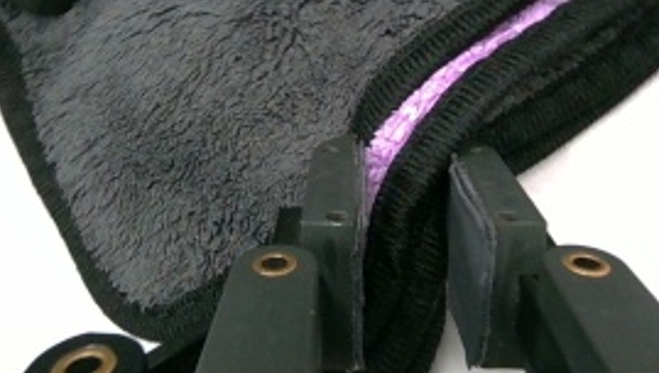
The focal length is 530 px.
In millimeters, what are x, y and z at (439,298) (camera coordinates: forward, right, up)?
(89, 18, -18)

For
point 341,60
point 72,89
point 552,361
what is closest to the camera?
point 552,361

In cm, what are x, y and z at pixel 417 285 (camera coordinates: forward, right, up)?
(9.0, 1.5, -1.6)

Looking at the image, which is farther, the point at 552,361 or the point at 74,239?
the point at 74,239

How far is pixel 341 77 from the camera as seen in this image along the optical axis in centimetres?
10.8

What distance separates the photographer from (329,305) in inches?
2.83

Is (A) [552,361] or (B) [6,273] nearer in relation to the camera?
(A) [552,361]

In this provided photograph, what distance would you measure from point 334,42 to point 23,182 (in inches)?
4.17

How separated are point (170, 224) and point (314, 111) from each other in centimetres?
3.7

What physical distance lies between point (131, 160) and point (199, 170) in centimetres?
2.0

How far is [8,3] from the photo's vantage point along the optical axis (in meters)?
0.16

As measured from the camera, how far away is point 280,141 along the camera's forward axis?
0.11 m

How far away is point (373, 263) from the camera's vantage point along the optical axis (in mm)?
91

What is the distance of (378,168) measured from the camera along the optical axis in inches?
3.66

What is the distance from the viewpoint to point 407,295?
0.294 feet

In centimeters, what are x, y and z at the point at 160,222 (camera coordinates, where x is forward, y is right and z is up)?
(11.1, -3.4, -0.7)

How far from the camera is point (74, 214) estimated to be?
124 millimetres

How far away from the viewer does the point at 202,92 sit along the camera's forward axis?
0.12m

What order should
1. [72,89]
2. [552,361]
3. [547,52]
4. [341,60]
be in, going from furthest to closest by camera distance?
[72,89]
[341,60]
[547,52]
[552,361]

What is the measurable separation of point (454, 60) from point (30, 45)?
0.429 feet

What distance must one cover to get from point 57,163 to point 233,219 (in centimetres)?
5.9

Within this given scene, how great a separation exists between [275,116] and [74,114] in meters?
0.06

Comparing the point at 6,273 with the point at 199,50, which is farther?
the point at 6,273
